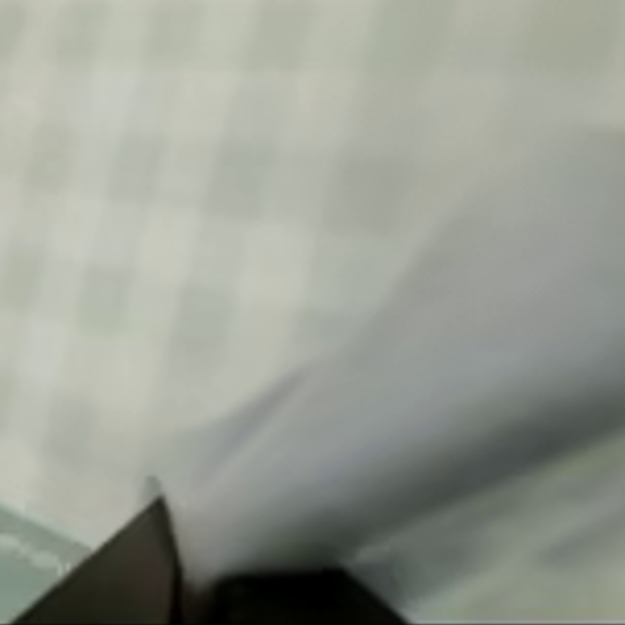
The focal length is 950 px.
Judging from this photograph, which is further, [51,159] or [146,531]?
[51,159]

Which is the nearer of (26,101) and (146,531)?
(146,531)

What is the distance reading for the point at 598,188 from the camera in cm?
40.1

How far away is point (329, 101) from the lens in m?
0.474

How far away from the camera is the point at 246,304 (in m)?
0.488

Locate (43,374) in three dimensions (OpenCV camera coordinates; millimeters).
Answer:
(-163, 38, 563)

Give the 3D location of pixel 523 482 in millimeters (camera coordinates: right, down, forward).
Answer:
(86, 70, 405)

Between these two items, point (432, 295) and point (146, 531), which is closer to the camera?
point (146, 531)

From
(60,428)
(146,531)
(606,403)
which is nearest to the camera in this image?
(146,531)

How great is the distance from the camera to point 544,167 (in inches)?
16.25

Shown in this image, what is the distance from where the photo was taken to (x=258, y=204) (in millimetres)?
490

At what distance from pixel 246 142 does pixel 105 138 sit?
10.7 centimetres

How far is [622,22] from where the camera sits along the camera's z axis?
1.320 feet

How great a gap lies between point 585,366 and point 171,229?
23.3 centimetres

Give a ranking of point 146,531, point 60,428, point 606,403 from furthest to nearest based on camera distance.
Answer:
point 60,428 → point 606,403 → point 146,531

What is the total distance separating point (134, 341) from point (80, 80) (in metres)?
0.172

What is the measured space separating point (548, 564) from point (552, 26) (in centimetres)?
22.4

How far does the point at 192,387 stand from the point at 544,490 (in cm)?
18.9

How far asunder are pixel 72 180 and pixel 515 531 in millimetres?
330

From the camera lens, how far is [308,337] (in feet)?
1.524

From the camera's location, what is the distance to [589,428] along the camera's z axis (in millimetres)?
394

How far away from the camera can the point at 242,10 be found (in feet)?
1.675

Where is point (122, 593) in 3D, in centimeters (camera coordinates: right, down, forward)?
(-2.8, 4.1, 13.6)
